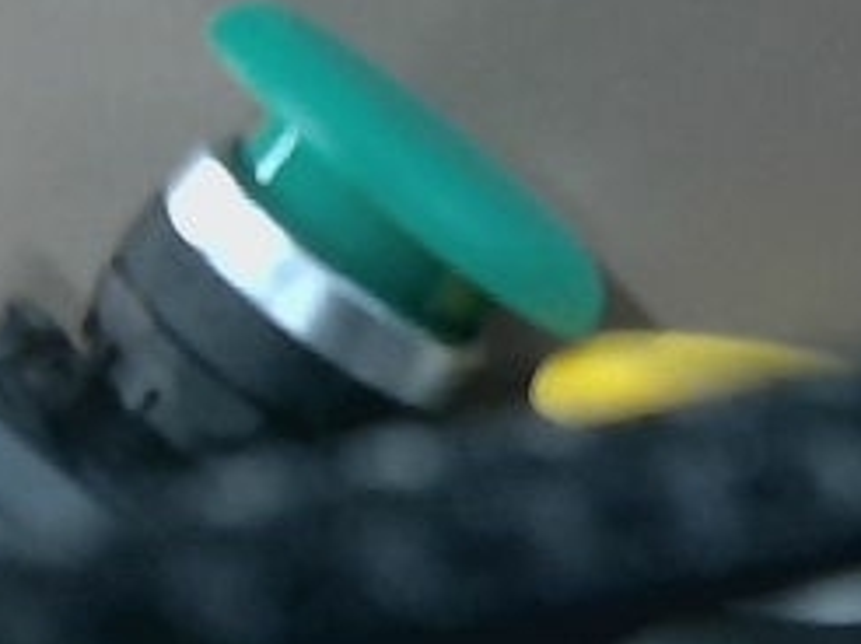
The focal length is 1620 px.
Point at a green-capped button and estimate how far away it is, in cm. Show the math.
Pixel: (355, 166)
Opposite edges: (331, 264), (443, 120)
Size in the image = sqrt((443 - 331)^2 + (264 - 120)^2) = 182 px
Physical size: about 1.5 cm
Distance from the camera = focal length * physical size / size in the image = 1620 * 1.5 / 182 = 13.4 cm
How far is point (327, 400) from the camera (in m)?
0.130
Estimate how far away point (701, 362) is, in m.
0.137
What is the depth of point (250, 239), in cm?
12.7
